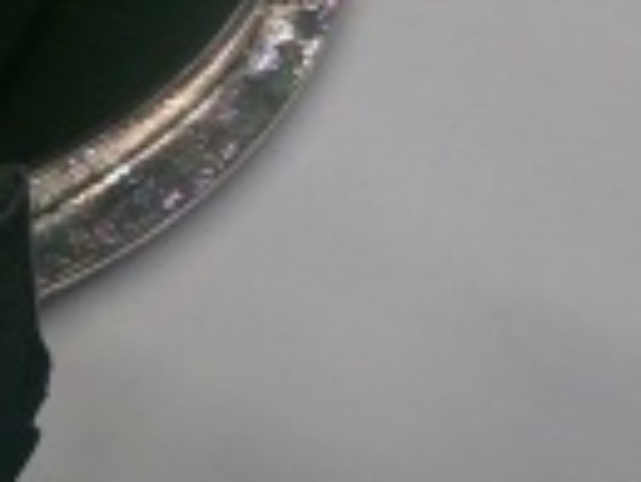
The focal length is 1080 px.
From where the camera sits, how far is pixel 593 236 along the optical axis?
0.554ft

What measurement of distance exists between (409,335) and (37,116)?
0.065m

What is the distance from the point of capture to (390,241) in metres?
0.162

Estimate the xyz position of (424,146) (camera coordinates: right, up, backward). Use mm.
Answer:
(17, 15, -174)

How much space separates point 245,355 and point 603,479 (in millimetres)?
50

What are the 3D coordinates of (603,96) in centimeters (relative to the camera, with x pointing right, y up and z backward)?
(5.0, 2.5, -18.8)

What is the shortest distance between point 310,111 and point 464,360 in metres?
0.049

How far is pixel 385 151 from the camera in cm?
17.2

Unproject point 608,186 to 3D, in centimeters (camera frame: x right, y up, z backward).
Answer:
(4.7, 0.9, -17.5)

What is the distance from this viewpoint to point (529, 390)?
150mm

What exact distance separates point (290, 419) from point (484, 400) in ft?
0.088

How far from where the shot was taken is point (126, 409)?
0.139 meters

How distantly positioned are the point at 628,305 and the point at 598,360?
12 mm

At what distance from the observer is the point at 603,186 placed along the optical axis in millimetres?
175

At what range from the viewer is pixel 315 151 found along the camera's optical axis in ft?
0.557

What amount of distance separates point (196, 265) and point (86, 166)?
2.2 centimetres

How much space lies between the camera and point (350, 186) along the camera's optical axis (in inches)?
6.57

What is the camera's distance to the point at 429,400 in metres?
0.147
